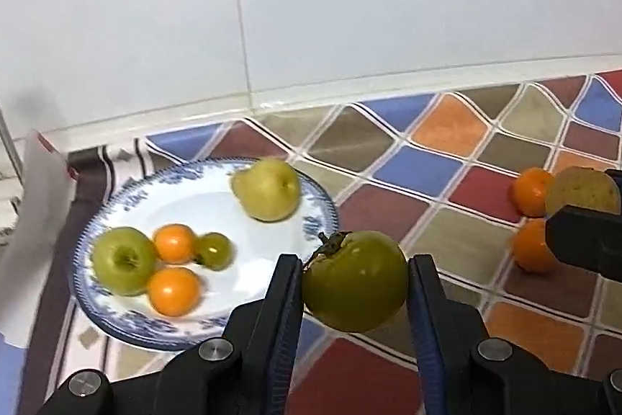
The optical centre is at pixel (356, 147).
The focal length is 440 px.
Question: Hey, could you tell me where the yellow-green pear sits relative to the gripper camera? Give me x, y, z in cm, with the axes defined as x right, y down, z forward.
Answer: (-6.6, 2.7, 33.7)

Question: Give the green apple's coordinates in the camera frame, in cm, with axes x right, y down, z forward.
Answer: (-15.8, 7.3, 27.0)

Question: Determine the vector, in cm, from the camera's origin to the green persimmon, with components along x right, y down, z forward.
Answer: (0.1, 3.3, 11.1)

